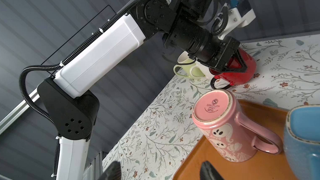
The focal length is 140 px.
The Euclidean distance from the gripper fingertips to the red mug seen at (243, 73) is 357 mm.
